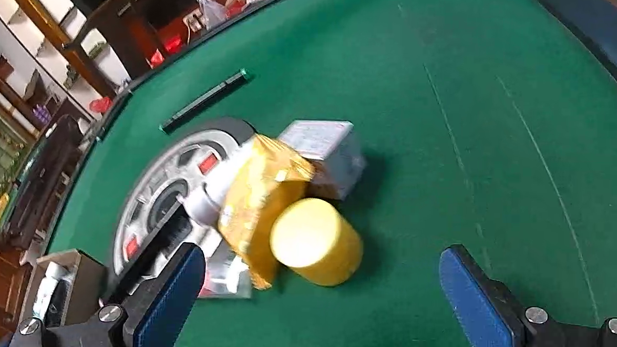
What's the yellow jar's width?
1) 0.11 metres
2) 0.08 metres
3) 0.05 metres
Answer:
3
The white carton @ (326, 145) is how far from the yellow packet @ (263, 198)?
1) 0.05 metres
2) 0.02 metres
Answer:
1
